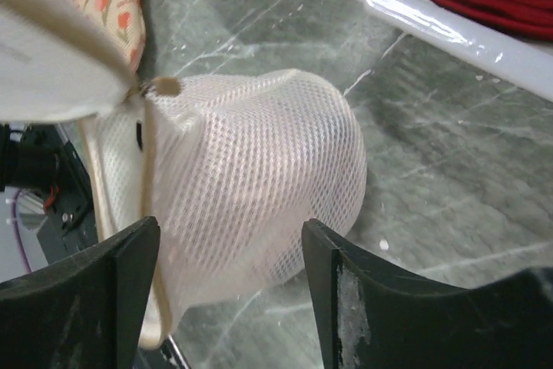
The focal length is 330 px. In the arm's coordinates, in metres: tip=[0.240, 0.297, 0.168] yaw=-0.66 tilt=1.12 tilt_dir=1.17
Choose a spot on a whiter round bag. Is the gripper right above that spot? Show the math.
Whiter round bag: pixel (250, 163)
Going straight down, the gripper lands at: (277, 229)
Offset right in the image ≈ -0.006 m
Offset up in the image ≈ 0.036 m
Image right, in the arm's axes = (cos(yaw), sin(yaw)) = (cos(-0.66), sin(-0.66)) = (0.790, -0.613)
Image up, in the arm's axes = (-sin(yaw), cos(yaw)) = (0.613, 0.790)
Move = offset right × image right + offset up × image up = -0.006 × (0.790, -0.613) + 0.036 × (0.613, 0.790) = (0.017, 0.032) m
New position = tip + move = (0.240, 0.297) + (0.017, 0.032) = (0.257, 0.329) m
Length of the move = √(0.017² + 0.032²) = 0.036 m
Lined up (within 0.02 m)? 0.036 ≥ 0.02, so no
